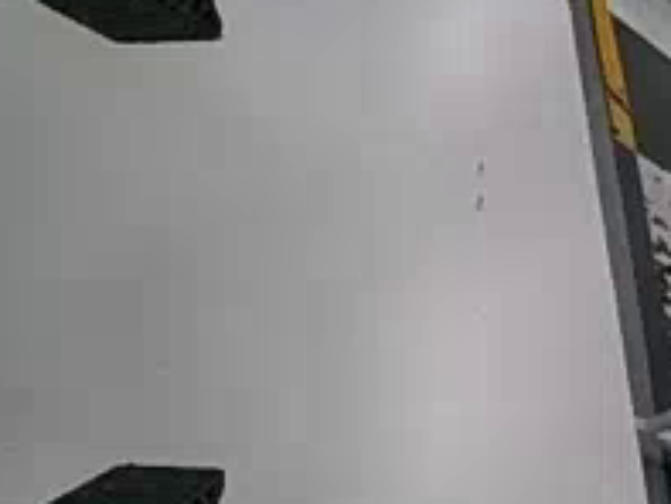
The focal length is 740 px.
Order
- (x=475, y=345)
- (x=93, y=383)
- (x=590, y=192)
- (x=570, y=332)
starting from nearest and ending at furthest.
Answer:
(x=93, y=383) < (x=475, y=345) < (x=570, y=332) < (x=590, y=192)

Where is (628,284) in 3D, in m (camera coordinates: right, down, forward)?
(0.804, 0.090, 1.935)

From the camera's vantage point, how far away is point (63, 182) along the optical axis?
380 mm

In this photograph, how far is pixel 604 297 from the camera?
0.560m

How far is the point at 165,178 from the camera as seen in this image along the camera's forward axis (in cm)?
41.1

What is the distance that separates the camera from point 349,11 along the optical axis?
0.572m

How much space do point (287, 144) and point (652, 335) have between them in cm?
168.8

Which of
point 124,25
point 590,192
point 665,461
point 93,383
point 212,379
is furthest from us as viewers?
point 665,461

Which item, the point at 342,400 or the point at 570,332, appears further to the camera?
the point at 570,332

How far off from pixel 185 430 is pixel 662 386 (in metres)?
1.722

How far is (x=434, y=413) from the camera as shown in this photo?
1.374 feet

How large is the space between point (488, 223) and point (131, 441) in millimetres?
295

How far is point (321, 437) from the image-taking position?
1.240 feet

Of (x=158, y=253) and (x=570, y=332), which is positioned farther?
(x=570, y=332)

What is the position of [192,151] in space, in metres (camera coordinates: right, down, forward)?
(-0.075, -0.055, 0.429)

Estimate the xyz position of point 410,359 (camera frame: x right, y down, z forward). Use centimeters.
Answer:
(4.4, 6.2, 43.1)

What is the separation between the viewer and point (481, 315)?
47.8 centimetres

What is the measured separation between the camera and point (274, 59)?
1.642 feet

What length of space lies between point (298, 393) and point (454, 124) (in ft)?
0.906

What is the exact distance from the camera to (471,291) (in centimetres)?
48.6

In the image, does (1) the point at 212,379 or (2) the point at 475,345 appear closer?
(1) the point at 212,379

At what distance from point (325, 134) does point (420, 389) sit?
0.581ft

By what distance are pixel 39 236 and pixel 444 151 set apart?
287 millimetres
